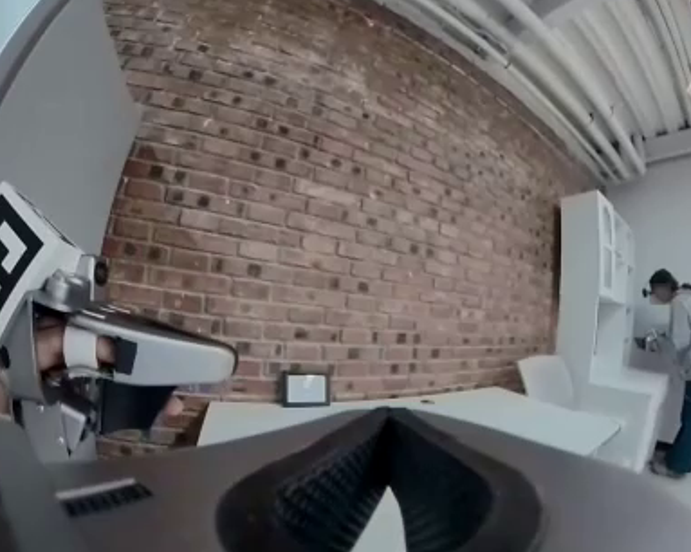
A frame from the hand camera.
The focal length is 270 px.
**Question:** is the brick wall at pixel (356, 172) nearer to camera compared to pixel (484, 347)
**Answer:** yes

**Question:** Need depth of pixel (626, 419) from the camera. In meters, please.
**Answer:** 0.852m

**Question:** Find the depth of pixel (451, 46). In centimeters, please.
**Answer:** 119.2cm

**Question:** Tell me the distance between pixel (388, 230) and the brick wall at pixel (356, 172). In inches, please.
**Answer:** 9.6in

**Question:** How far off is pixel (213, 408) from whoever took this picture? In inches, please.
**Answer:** 28.4in

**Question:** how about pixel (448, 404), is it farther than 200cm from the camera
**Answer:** no

